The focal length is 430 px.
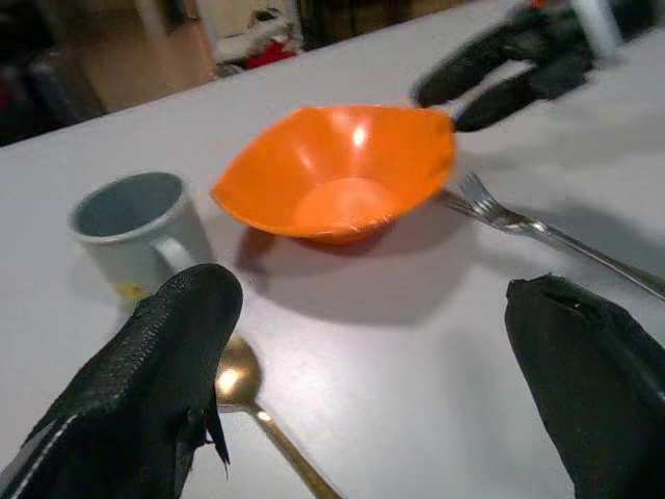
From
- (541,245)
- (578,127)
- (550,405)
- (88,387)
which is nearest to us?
(88,387)

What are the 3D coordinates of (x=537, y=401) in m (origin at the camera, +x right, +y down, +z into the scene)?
(0.042, 0.031, 0.087)

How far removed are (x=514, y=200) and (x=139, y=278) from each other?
301 millimetres

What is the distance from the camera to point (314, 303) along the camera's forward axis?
0.999ft

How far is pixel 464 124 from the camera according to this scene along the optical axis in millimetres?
312

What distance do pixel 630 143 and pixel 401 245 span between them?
0.266 metres

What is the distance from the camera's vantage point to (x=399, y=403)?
0.786 feet

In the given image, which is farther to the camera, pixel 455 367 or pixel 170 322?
pixel 455 367

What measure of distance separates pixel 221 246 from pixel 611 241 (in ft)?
0.998

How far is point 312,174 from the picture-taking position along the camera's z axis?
40.0 cm

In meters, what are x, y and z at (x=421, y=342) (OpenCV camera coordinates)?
(0.054, 0.057, 0.269)

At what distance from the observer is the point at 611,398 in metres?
0.066

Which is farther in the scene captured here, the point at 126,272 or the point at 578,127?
the point at 578,127

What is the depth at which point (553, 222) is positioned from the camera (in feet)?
1.102

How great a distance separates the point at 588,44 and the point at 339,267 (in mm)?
212

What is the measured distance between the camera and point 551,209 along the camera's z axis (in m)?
0.350

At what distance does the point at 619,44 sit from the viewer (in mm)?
240

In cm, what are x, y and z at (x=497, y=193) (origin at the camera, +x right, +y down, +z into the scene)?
(14.2, -5.2, 37.2)

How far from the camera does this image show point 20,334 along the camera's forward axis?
311mm

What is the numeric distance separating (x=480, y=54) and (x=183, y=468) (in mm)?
280

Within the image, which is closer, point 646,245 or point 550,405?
point 550,405

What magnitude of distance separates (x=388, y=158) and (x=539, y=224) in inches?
5.50

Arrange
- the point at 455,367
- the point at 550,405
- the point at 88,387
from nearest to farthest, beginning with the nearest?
the point at 88,387
the point at 550,405
the point at 455,367
